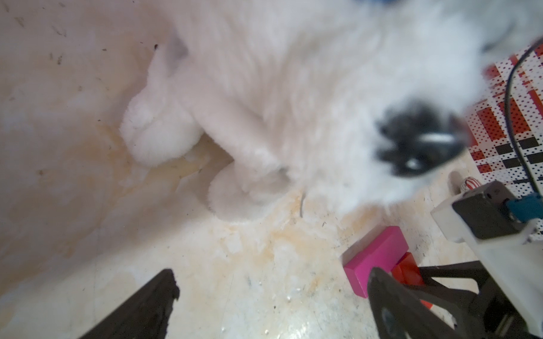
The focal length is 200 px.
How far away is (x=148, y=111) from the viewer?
13.6cm

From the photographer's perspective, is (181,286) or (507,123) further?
(507,123)

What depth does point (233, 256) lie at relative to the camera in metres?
0.172

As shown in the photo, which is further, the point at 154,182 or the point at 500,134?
the point at 500,134

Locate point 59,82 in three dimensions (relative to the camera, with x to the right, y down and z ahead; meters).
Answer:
(-0.160, -0.061, 0.147)

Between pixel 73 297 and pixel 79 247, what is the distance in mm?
28

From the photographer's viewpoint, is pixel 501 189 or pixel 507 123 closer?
pixel 501 189

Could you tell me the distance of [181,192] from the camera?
0.166m

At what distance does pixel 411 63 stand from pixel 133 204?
0.177 meters

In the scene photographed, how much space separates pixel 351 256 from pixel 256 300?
0.374ft

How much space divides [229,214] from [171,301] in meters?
0.070

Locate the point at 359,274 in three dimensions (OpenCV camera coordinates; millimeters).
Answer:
(88, 99, 206)

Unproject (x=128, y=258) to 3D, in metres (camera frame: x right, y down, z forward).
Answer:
(-0.101, 0.059, 0.142)

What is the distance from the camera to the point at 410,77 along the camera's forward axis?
0.115 feet

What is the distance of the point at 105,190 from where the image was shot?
0.144 m

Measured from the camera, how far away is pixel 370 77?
3.6 centimetres

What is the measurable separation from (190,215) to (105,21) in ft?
0.576

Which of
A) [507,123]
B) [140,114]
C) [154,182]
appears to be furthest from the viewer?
[507,123]

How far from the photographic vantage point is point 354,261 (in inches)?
8.54

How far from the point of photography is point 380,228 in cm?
25.2

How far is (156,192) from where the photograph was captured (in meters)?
0.158

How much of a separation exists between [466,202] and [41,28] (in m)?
0.356

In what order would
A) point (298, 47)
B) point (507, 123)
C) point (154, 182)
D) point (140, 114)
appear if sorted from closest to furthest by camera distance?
point (298, 47) → point (140, 114) → point (154, 182) → point (507, 123)
